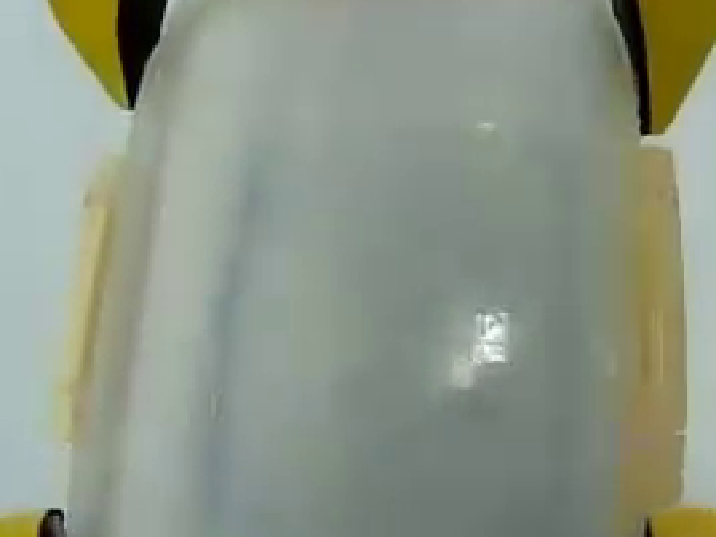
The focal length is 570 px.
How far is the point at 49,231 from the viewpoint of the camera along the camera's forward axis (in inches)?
7.93

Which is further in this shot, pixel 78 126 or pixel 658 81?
pixel 78 126

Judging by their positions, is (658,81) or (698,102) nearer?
(658,81)

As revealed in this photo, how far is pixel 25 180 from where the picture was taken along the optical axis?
212mm

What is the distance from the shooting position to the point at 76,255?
0.195m

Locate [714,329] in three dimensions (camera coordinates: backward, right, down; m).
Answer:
(-0.144, 0.107, 0.019)

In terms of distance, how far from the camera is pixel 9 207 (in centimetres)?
21.0

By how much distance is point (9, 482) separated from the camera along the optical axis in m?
0.177

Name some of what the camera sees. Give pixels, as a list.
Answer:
- clear container [380,332]

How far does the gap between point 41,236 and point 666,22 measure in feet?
0.725

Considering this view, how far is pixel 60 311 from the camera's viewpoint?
0.191 m

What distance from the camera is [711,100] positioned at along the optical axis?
0.530 ft

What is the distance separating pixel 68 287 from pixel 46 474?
0.071 m

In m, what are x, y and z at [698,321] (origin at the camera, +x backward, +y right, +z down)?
(-0.146, 0.101, 0.017)

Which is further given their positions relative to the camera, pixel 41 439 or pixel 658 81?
pixel 41 439

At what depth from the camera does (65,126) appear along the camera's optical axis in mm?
214

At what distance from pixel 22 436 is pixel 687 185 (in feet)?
0.819

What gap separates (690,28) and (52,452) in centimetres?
22.8
